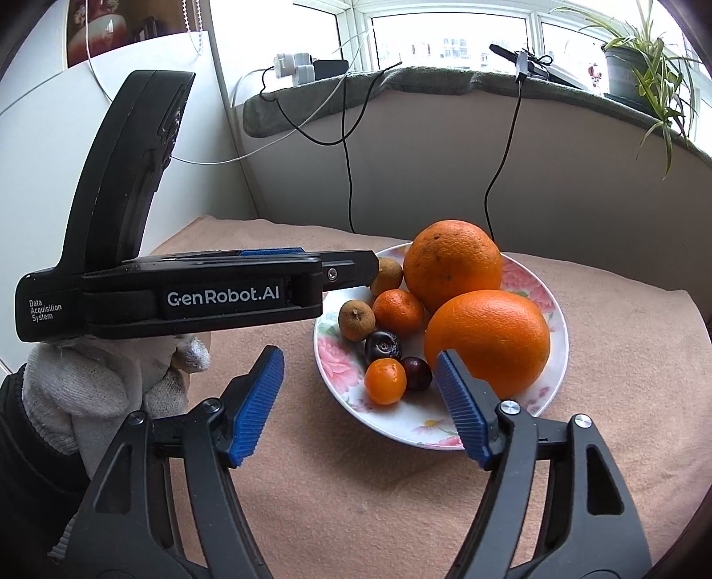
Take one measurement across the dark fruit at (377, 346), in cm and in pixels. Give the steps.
Physical size ~ 2.2 cm
Edges: (365, 348), (400, 344)
Size in pixels = sqrt((400 - 365)**2 + (348 - 344)**2) = 35 px
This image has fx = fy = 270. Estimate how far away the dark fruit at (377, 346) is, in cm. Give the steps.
Depth = focal length * physical size / size in pixels = 270 * 2.2 / 35 = 17.0 cm
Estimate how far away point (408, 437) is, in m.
0.119
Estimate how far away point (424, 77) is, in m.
0.288
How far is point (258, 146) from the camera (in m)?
0.471
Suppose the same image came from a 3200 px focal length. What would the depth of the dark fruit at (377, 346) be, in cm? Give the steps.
Depth = focal length * physical size / size in pixels = 3200 * 2.2 / 35 = 201.1 cm
